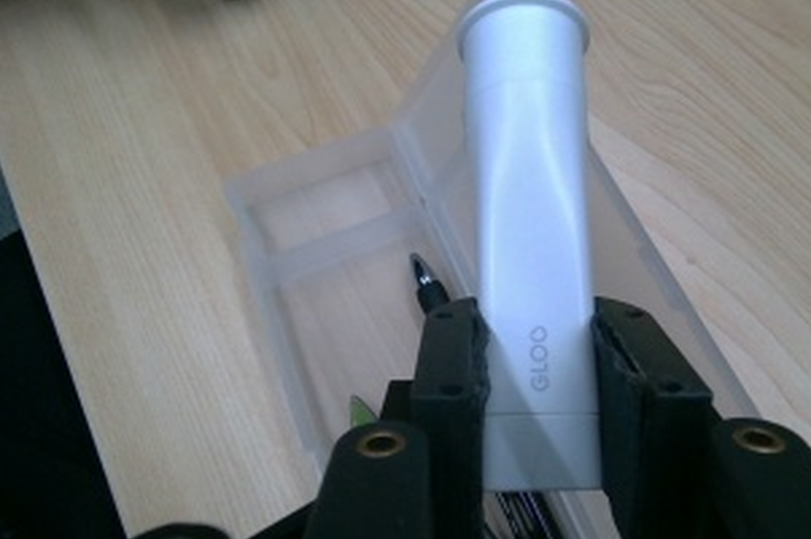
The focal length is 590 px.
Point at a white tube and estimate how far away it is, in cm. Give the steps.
Location: (526, 28)
Edges: (481, 241), (586, 238)
Span in pixels = √((586 − 481)² + (241 − 238)²) = 105 px
True span ≈ 1.9 cm
Depth = focal length × true span / span in pixels = 590 × 1.9 / 105 = 10.7 cm
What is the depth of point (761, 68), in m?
0.280
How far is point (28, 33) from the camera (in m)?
0.288
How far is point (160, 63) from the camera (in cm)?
28.2
